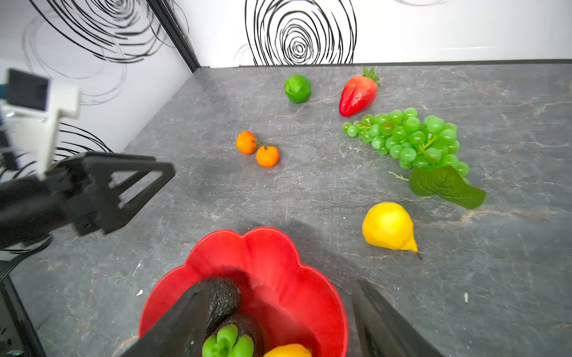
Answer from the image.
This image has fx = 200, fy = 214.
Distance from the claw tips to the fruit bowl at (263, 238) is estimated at 6.6 inches.
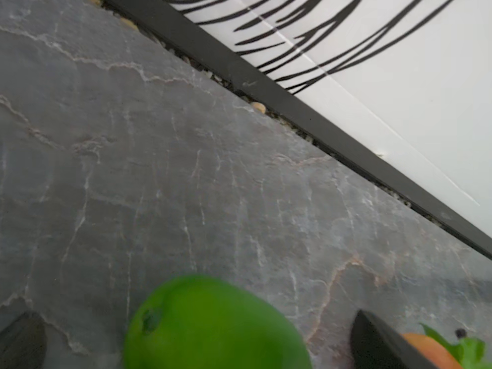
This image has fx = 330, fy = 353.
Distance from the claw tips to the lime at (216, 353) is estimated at 0.3 inches.
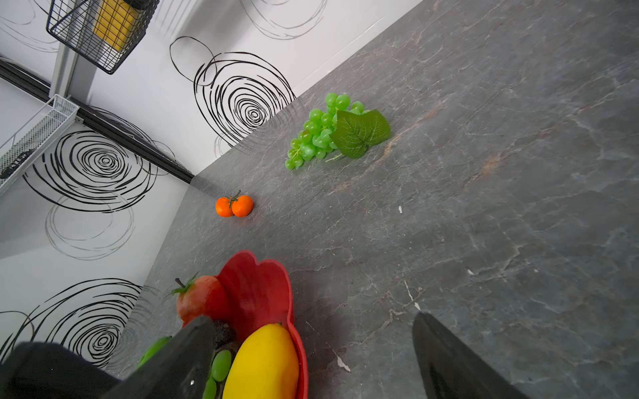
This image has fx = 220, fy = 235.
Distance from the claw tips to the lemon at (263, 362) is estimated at 5.3 inches.
